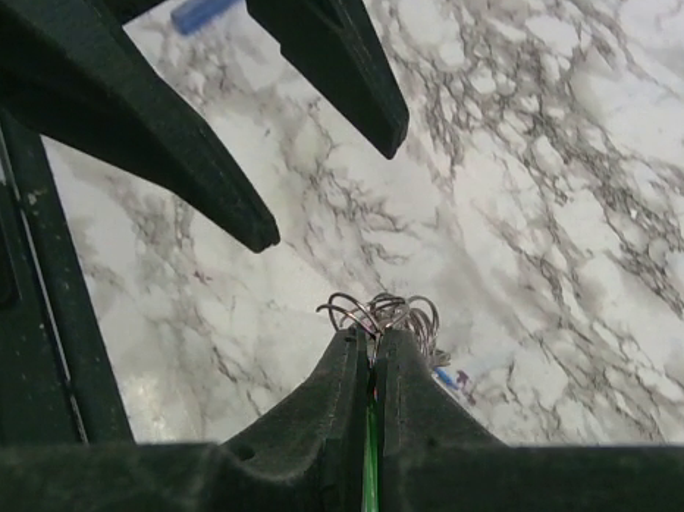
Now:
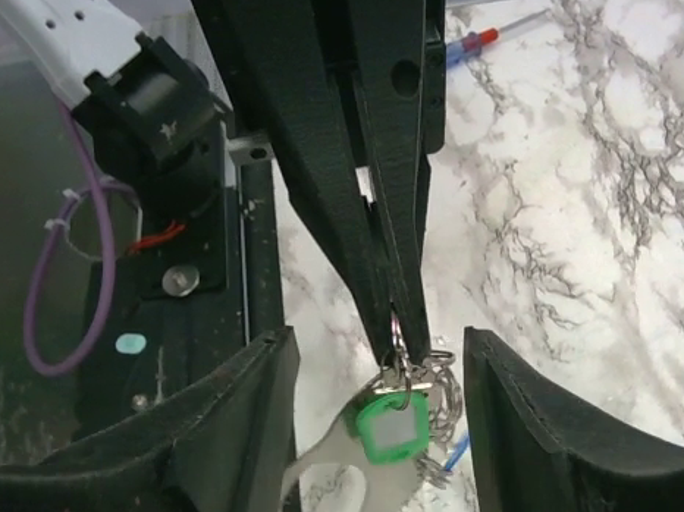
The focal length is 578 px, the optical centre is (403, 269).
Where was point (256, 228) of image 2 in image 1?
[43, 223]
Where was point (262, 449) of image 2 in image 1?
on the gripper
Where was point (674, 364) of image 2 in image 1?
[502, 276]
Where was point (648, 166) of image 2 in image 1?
[451, 82]
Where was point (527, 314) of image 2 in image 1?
[356, 258]
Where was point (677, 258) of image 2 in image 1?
[491, 172]
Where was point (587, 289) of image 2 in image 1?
[411, 220]
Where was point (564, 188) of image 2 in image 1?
hidden
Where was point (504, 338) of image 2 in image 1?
[336, 288]
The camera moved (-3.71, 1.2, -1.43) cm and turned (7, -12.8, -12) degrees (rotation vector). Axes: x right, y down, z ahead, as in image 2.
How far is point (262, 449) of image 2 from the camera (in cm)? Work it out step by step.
Same point in image 1: it moves with the camera, so can't triangulate
Depth ≈ 11.1 cm
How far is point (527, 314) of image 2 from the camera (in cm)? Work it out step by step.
Same point in image 1: (356, 258)
Lens distortion: small
With the camera's turn undone = (356, 258) rotated by (-7, 12.8, 12) degrees = (481, 333)
Parallax in x = 481 − 527 = -46 px
Pixels from centre = 481 − 403 = 78 px
Depth = (focal length × move right − pixels from centre × move ahead) / parallax = (578 × (-3.71) − 78 × (-1.43)) / (-46) = (-2144.38 − (-111.54)) / (-46) = -2032.84 / (-46) = 44.2 cm
